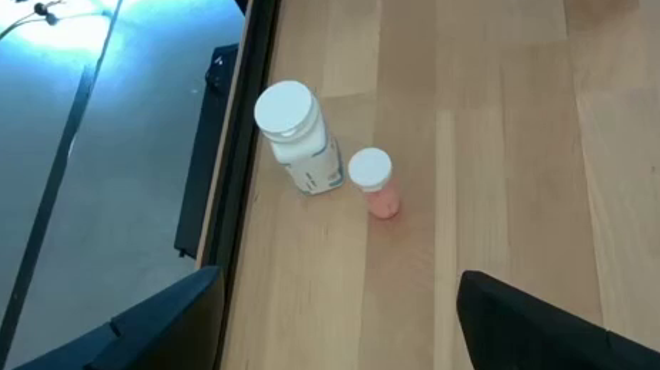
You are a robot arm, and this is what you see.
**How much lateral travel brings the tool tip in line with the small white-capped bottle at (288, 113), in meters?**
0.018m left.

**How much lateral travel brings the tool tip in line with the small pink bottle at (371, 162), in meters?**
0.032m right.

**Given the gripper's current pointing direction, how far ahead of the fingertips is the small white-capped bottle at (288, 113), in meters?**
Approximately 0.197m.

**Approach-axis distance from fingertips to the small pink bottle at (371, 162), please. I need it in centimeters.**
Approximately 17.8cm.

